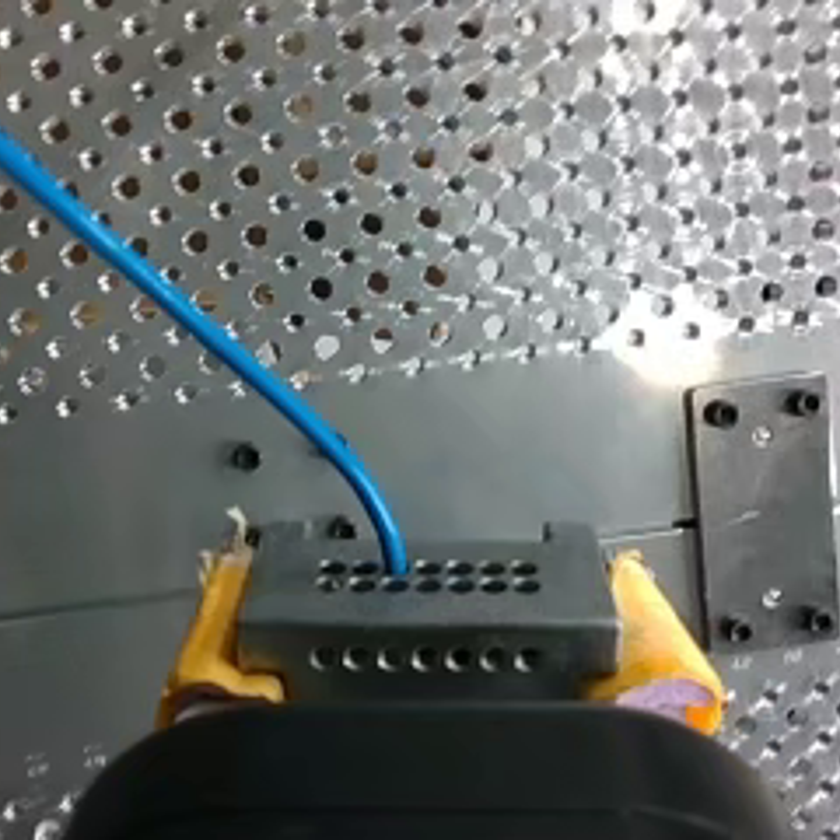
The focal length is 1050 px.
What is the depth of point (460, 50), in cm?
35.6
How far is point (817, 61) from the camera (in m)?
0.369
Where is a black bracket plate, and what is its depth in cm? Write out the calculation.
Position in the image: (757, 418)
Endpoints: (755, 382), (778, 647)
Apparent size = √((778 - 755)² + (647 - 382)²) = 266 px
Physical size ≈ 10.0 cm
Distance from the camera = focal length × physical size / apparent size = 1050 × 10.0 / 266 = 39.5 cm
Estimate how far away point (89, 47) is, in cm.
34.5
